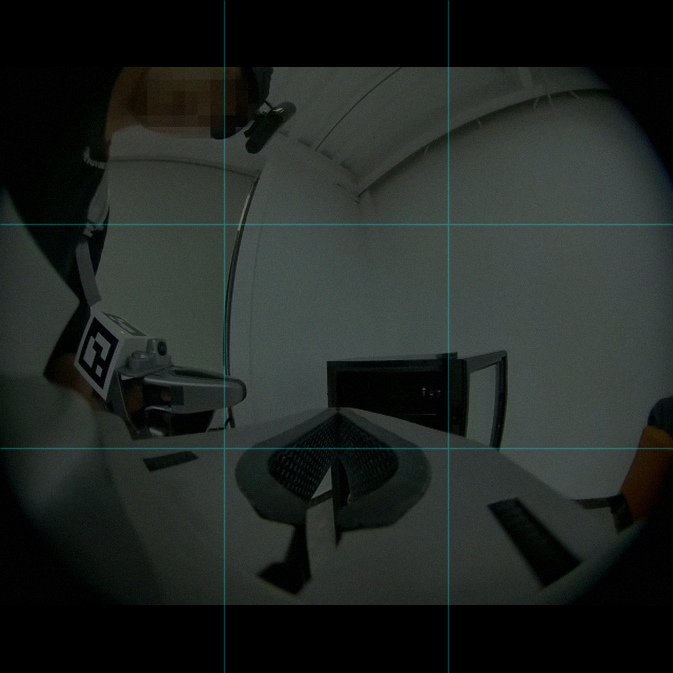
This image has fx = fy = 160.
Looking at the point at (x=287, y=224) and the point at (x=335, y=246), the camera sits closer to the point at (x=287, y=224).
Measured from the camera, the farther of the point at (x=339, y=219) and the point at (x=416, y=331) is the point at (x=339, y=219).
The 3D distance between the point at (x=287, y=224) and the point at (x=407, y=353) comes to 123.1 cm.
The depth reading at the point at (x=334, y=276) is 111.9 cm.
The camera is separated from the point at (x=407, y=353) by 107.4 cm.
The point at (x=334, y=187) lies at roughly 127.6 cm from the camera.
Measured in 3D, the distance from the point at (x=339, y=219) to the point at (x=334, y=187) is 48.3 cm.
